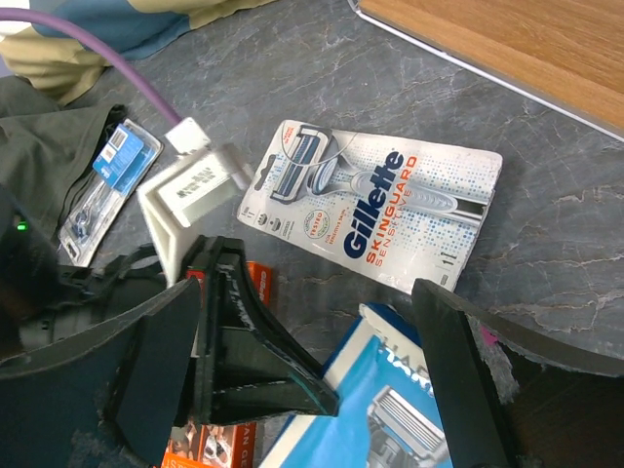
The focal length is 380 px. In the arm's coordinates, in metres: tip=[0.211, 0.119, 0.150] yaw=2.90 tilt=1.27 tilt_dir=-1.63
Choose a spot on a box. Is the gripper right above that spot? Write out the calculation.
Box: at (196, 446)
Spot straight below the gripper: (392, 318)
Gap right in the picture ≈ -0.167 m
Gap up in the picture ≈ -0.083 m
Picture right, in the arm's axes = (cos(yaw), sin(yaw)) = (cos(2.90), sin(2.90)) = (-0.971, 0.239)
Picture up, in the arm's axes = (-sin(yaw), cos(yaw)) = (-0.239, -0.971)
Move = gap right × picture right + gap up × picture up = -0.167 × (-0.971, 0.239) + (-0.083) × (-0.239, -0.971) = (0.182, 0.041) m
Target = tip + move = (0.211, 0.119) + (0.182, 0.041) = (0.393, 0.160) m
Length of the move = √(0.182² + 0.041²) = 0.187 m
Lined up (within 0.02 m)? 0.187 ≥ 0.02, so no
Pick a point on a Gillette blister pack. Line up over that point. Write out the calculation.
Gillette blister pack: at (391, 209)
Spot straight below the gripper: (392, 318)
Gap right in the picture ≈ 0.002 m
Gap up in the picture ≈ 0.077 m
Picture right, in the arm's axes = (cos(yaw), sin(yaw)) = (cos(2.90), sin(2.90)) = (-0.971, 0.239)
Picture up, in the arm's axes = (-sin(yaw), cos(yaw)) = (-0.239, -0.971)
Move = gap right × picture right + gap up × picture up = 0.002 × (-0.971, 0.239) + 0.077 × (-0.239, -0.971) = (-0.020, -0.074) m
Target = tip + move = (0.211, 0.119) + (-0.020, -0.074) = (0.191, 0.045) m
Length of the move = √((-0.020)² + (-0.074)²) = 0.077 m
Lined up to begin with (within 0.02 m)? 0.077 ≥ 0.02, so no
